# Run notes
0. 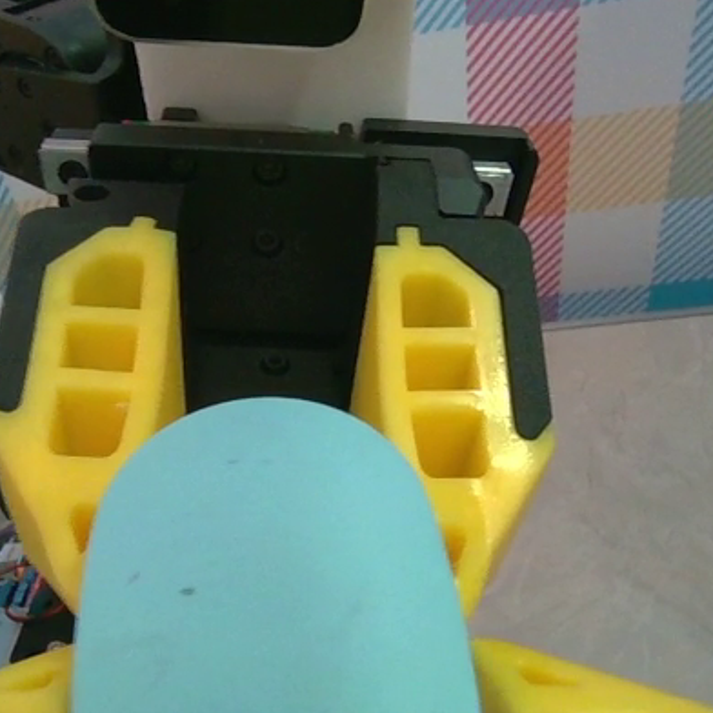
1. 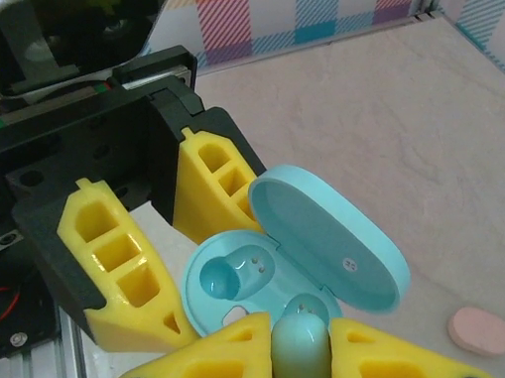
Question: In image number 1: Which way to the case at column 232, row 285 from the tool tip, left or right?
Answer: left

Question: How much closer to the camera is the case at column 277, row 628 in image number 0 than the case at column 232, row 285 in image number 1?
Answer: 6.2 centimetres

